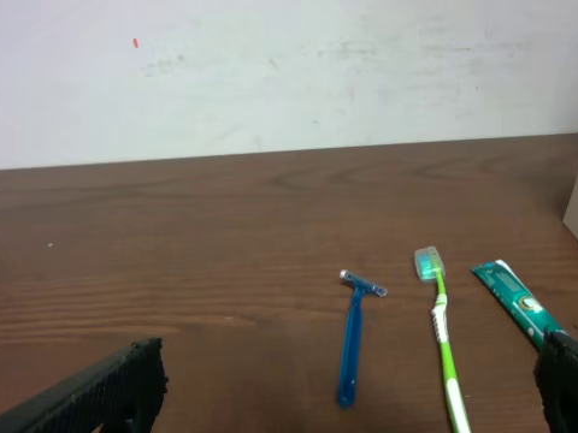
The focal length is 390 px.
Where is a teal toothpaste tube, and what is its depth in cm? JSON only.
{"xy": [534, 319], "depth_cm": 29.7}
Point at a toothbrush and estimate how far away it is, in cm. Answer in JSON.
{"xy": [429, 265], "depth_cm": 35.9}
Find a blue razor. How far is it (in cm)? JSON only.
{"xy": [365, 288], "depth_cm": 34.9}
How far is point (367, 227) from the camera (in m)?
0.43
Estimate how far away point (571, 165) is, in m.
0.55
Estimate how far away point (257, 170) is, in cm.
56.3
